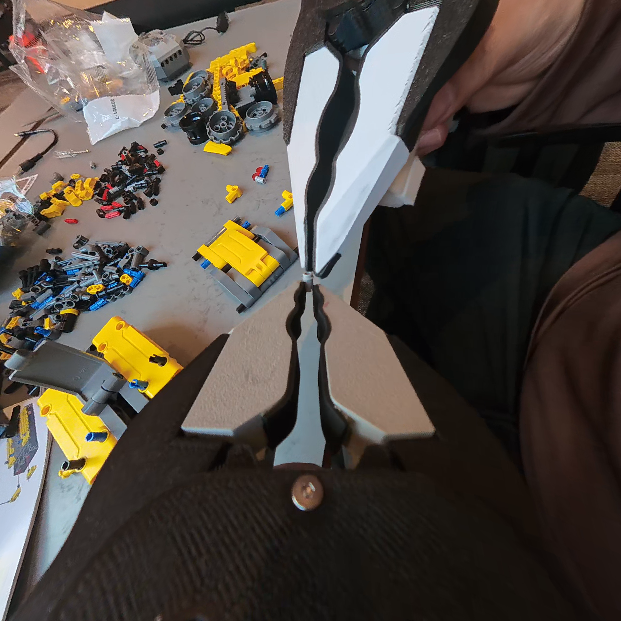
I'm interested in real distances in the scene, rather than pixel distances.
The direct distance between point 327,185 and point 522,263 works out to 9.0 inches.
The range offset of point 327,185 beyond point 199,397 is 2.3 inches.
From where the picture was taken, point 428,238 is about 11.9 inches away.
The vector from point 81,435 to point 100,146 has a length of 15.9 inches.
